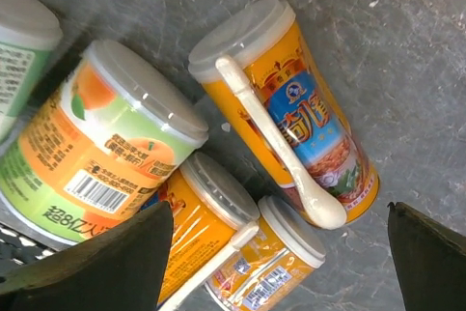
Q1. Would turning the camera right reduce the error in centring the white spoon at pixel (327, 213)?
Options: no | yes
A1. yes

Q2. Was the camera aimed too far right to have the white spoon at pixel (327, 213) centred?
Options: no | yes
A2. no

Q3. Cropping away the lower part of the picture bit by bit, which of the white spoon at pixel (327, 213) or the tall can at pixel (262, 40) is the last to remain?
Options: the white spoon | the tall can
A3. the tall can

